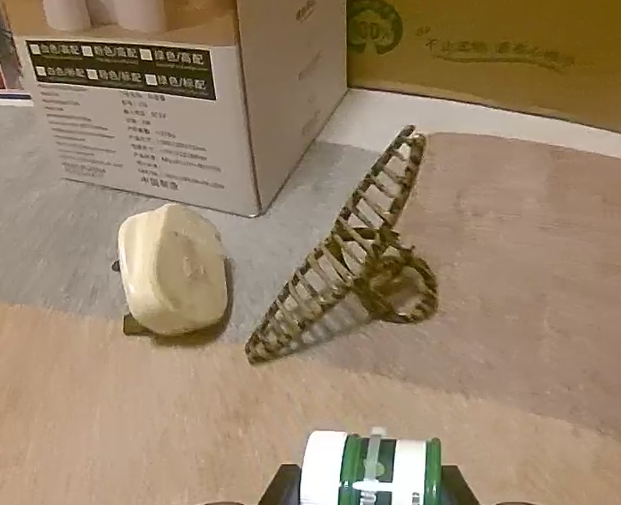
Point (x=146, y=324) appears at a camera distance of 24.6 centimeters.
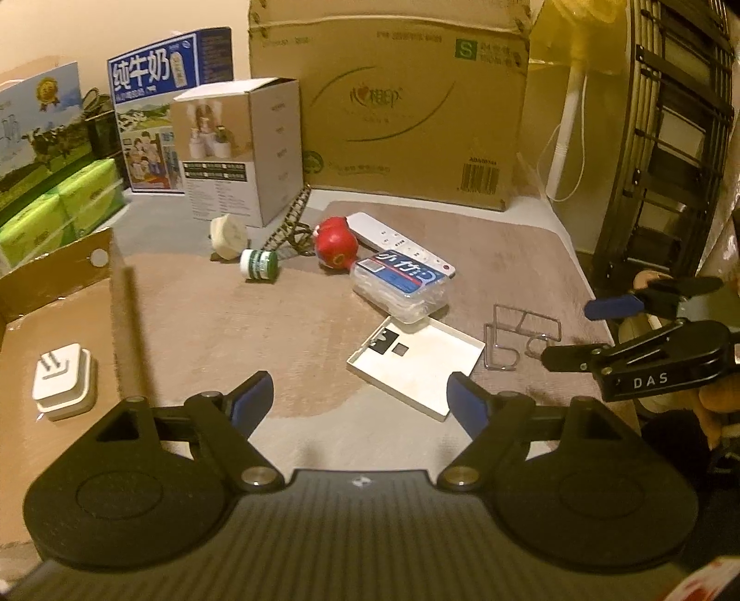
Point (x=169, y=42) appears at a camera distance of 35.5 centimeters.
